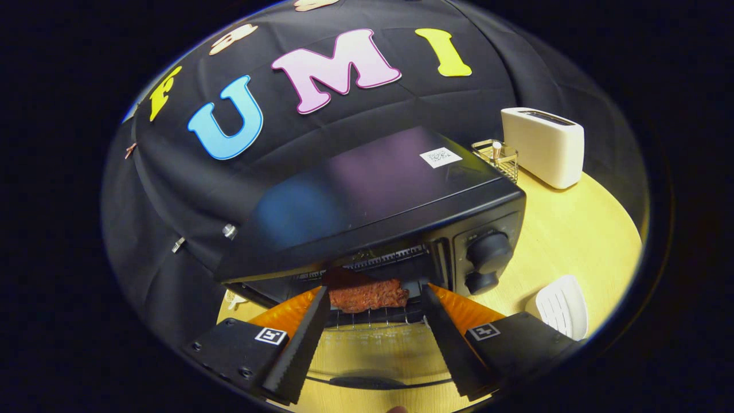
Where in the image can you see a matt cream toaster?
(545, 147)

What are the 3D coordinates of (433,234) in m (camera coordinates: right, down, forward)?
(0.033, 0.012, 0.097)

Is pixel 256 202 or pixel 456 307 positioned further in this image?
pixel 256 202

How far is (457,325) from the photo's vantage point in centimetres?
7.7

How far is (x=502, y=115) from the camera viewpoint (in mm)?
311

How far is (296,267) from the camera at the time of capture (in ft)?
0.369

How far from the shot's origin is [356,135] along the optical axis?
0.552 meters

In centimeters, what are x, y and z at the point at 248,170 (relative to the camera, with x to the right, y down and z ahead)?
(-46.6, -18.6, 57.4)

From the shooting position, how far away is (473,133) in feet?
1.828

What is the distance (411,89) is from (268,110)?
471 mm

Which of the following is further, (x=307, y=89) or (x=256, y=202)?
(x=256, y=202)

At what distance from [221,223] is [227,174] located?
27.9cm

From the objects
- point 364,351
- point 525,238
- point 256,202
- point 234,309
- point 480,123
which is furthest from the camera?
point 256,202

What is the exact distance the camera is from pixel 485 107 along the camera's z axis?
1.604 ft

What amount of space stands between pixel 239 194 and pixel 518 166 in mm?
949

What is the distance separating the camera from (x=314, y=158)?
1.932 feet

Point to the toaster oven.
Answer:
(378,194)

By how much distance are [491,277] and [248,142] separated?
2.463 feet

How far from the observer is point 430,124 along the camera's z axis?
0.536m

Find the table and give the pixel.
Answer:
(574, 234)
